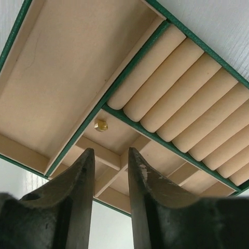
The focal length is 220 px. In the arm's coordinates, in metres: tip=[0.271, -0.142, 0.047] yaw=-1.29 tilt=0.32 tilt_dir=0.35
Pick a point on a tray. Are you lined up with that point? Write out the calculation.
Tray: pixel (62, 68)
Where the gripper would land: (111, 125)
Gap right in the image ≈ -0.034 m
Gap up in the image ≈ 0.046 m
Image right, in the arm's axes = (cos(yaw), sin(yaw)) = (cos(-1.29), sin(-1.29)) = (0.277, -0.961)
Image up, in the arm's axes = (-sin(yaw), cos(yaw)) = (0.961, 0.277)
Move = gap right × image right + gap up × image up = -0.034 × (0.277, -0.961) + 0.046 × (0.961, 0.277) = (0.035, 0.045) m
Target = tip + move = (0.271, -0.142) + (0.035, 0.045) = (0.306, -0.097) m
Length of the move = √(0.035² + 0.045²) = 0.057 m
Lined up (within 0.02 m)? 0.057 ≥ 0.02, so no
